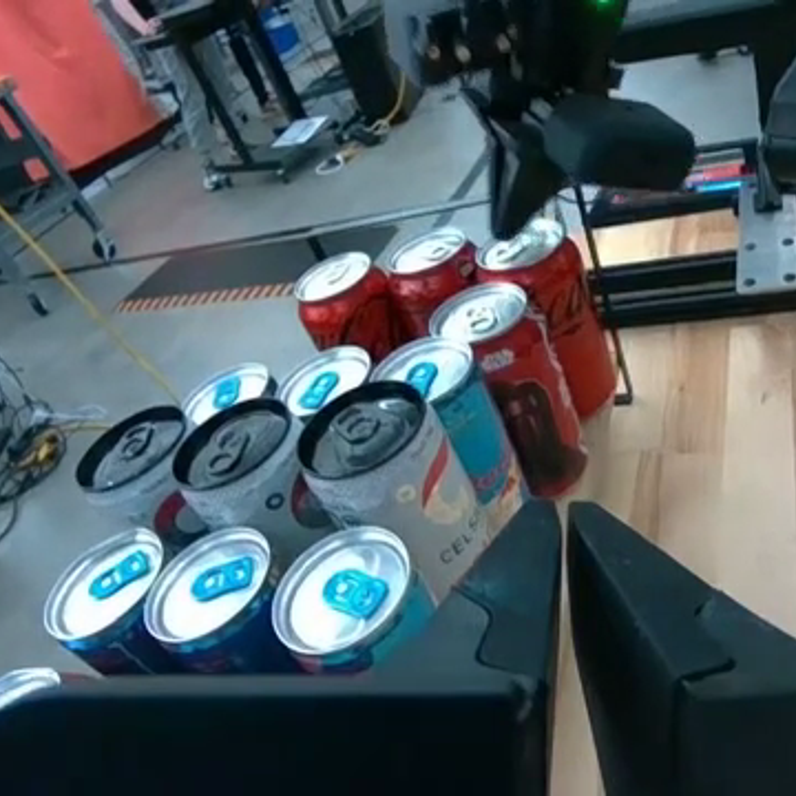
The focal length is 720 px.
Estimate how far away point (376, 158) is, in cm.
387.6
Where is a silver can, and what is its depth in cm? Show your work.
Pixel: (385, 472)
Edges: (355, 525), (450, 449)
Size in the image = √((450 − 355)² + (525 − 449)²) = 122 px
True size ≈ 4.6 cm
Distance = focal length × true size / size in the image = 720 × 4.6 / 122 = 27.1 cm
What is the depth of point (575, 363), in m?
0.446
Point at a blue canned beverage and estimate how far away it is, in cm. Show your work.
Pixel: (213, 593)
Edges: (145, 621), (273, 597)
Size in the image = √((273 − 145)² + (621 − 597)²) = 130 px
True size ≈ 4.9 cm
Distance = focal length × true size / size in the image = 720 × 4.9 / 130 = 27.1 cm
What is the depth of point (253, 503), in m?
0.282
